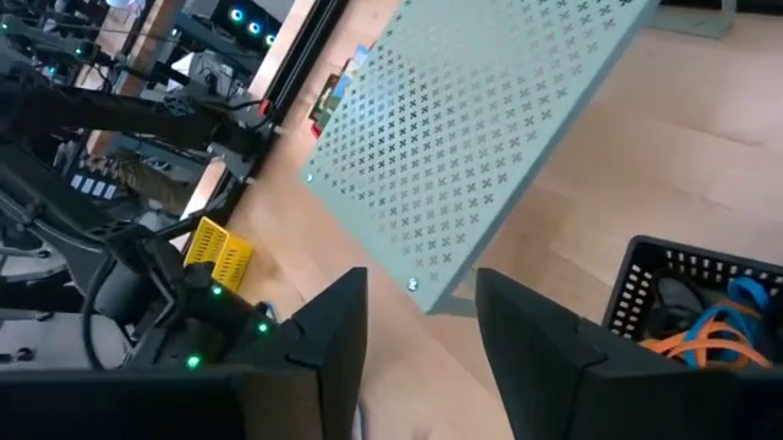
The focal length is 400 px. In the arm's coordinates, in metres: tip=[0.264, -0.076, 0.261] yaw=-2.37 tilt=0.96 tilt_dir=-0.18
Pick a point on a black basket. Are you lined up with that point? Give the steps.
Black basket: at (711, 268)
Going straight down, the gripper lands at: (630, 340)
Offset right in the picture ≈ 0.062 m
Offset up in the picture ≈ 0.042 m
Picture right, in the arm's axes = (cos(yaw), sin(yaw)) = (cos(-2.37), sin(-2.37)) = (-0.717, -0.697)
Picture up, in the arm's axes = (-sin(yaw), cos(yaw)) = (0.697, -0.717)
Move = offset right × picture right + offset up × picture up = 0.062 × (-0.717, -0.697) + 0.042 × (0.697, -0.717) = (-0.015, -0.073) m
Target = tip + move = (0.264, -0.076) + (-0.015, -0.073) = (0.249, -0.149) m
Length of the move = √((-0.015)² + (-0.073)²) = 0.075 m
Lined up (within 0.02 m)? 0.075 ≥ 0.02, so no
